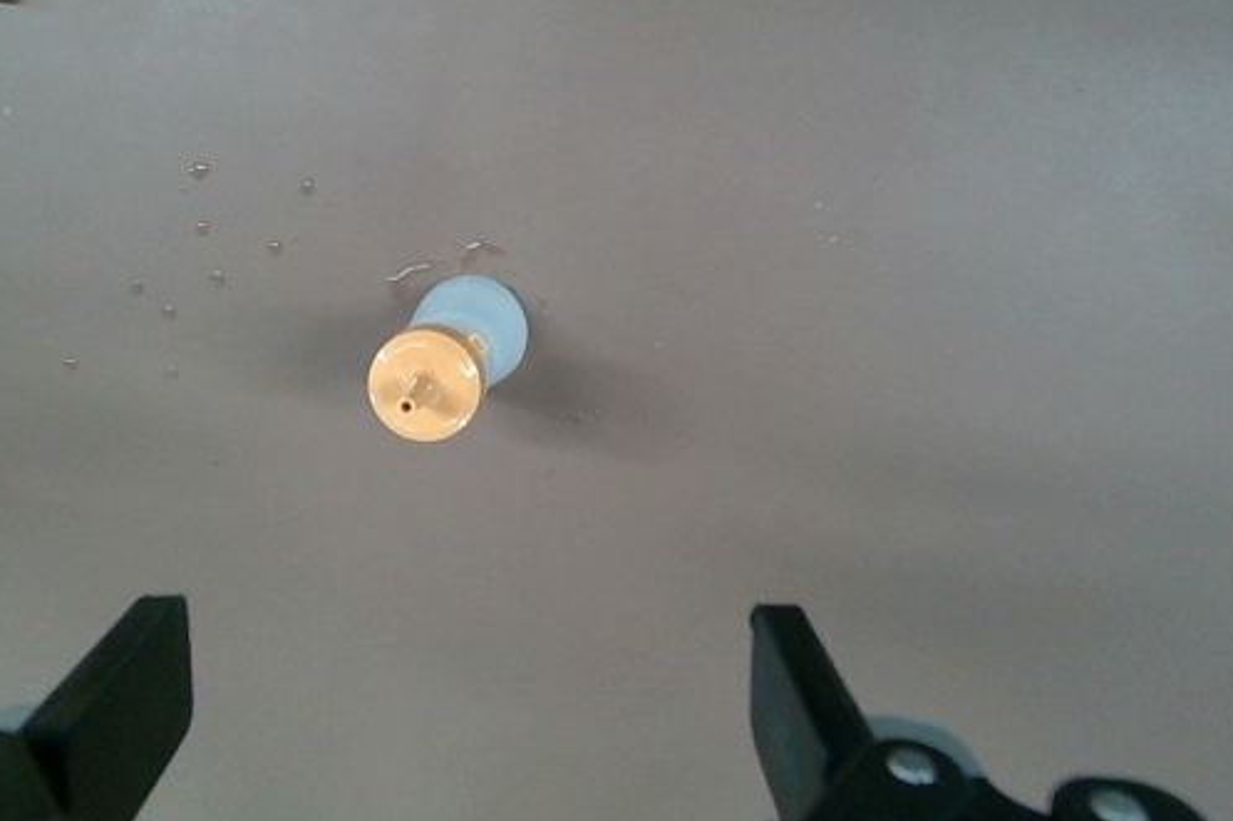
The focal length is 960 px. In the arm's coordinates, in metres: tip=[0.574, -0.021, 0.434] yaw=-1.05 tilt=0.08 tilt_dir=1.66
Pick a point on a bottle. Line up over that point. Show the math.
Bottle: at (447, 358)
Spot straight below the gripper: (571, 312)
Offset right in the image ≈ -0.051 m
Offset up in the image ≈ -0.002 m
Image right, in the arm's axes = (cos(yaw), sin(yaw)) = (cos(-1.05), sin(-1.05)) = (0.498, -0.867)
Image up, in the arm's axes = (-sin(yaw), cos(yaw)) = (0.867, 0.498)
Move = offset right × image right + offset up × image up = -0.051 × (0.498, -0.867) + (-0.002) × (0.867, 0.498) = (-0.027, 0.043) m
Goal = tip + move = (0.574, -0.021) + (-0.027, 0.043) = (0.547, 0.022) m
Distance to move = √((-0.027)² + 0.043²) = 0.051 m
Already lined up (within 0.02 m)? 0.051 ≥ 0.02, so no
